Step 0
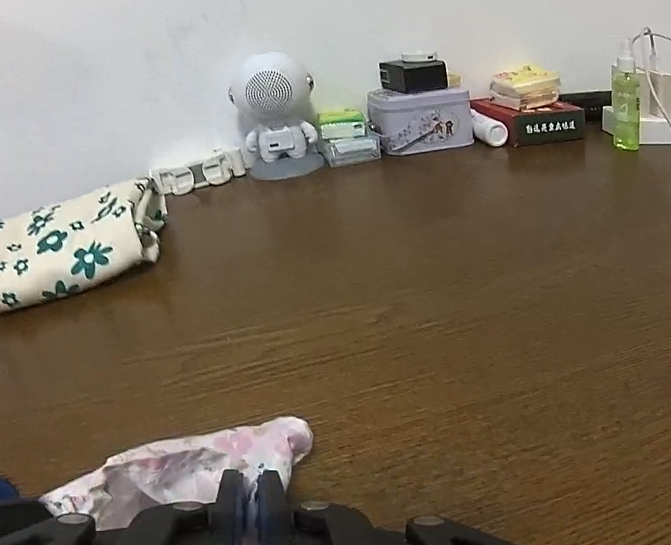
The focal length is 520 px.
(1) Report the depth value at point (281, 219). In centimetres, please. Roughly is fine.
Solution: The depth of point (281, 219) is 45 centimetres.
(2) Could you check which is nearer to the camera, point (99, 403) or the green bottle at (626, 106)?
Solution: Comparing point (99, 403) with the green bottle at (626, 106), the nearer to the camera is point (99, 403).
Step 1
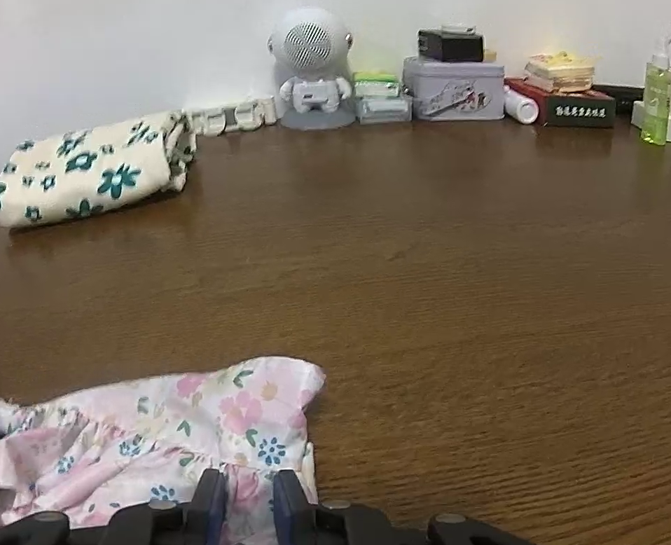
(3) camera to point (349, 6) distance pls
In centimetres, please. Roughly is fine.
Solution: Seen from the camera, point (349, 6) lies at a depth of 56 centimetres.
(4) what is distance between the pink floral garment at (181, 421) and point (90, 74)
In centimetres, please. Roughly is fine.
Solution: The distance separating the pink floral garment at (181, 421) and point (90, 74) is roughly 54 centimetres.
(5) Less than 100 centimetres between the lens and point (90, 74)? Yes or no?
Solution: Yes.
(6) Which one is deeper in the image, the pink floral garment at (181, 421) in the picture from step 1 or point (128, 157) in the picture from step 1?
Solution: Of point (128, 157) in the picture from step 1 and the pink floral garment at (181, 421) in the picture from step 1, the one sitting further away is point (128, 157) in the picture from step 1.
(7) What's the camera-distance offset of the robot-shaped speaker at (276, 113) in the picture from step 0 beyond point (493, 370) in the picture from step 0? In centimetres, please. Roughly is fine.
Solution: Along the optical axis, the robot-shaped speaker at (276, 113) in the picture from step 0 is offset behind point (493, 370) in the picture from step 0 by 28 centimetres.
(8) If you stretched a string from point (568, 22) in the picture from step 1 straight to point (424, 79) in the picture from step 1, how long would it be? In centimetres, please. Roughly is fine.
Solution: Measured in 3D, the distance from point (568, 22) in the picture from step 1 to point (424, 79) in the picture from step 1 is 25 centimetres.
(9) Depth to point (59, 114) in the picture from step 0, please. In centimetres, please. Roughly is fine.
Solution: Along the camera's viewing axis, point (59, 114) in the picture from step 0 is 53 centimetres out.
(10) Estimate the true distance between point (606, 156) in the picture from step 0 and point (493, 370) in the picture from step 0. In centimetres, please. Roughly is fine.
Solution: Measured point to point, point (606, 156) in the picture from step 0 and point (493, 370) in the picture from step 0 are 38 centimetres apart.
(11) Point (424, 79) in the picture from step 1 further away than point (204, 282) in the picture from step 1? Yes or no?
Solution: Yes.
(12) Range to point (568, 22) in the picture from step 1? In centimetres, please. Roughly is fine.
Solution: In camera coordinates, point (568, 22) in the picture from step 1 has a depth of 58 centimetres.
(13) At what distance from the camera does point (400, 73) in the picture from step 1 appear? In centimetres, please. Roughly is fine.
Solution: The distance between the camera and point (400, 73) in the picture from step 1 comes out to 61 centimetres.
